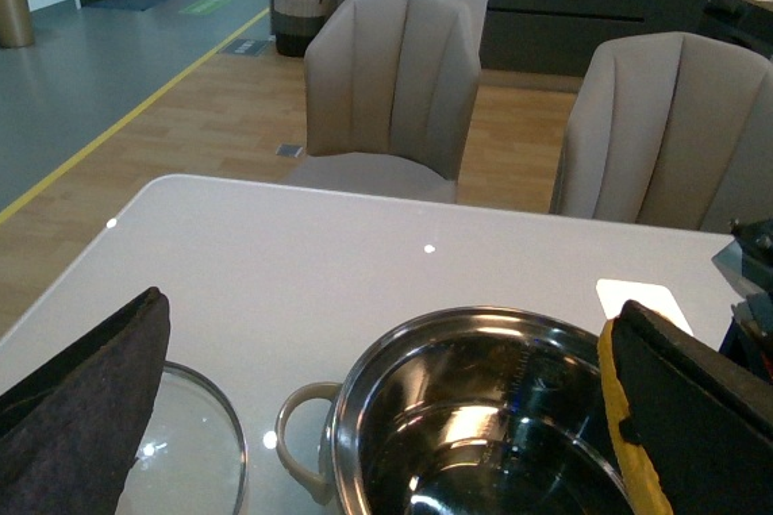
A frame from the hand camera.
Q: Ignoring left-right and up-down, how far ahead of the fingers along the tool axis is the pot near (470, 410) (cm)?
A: 19.5
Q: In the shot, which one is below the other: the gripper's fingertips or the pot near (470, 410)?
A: the pot near (470, 410)
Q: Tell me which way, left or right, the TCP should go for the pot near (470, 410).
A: right
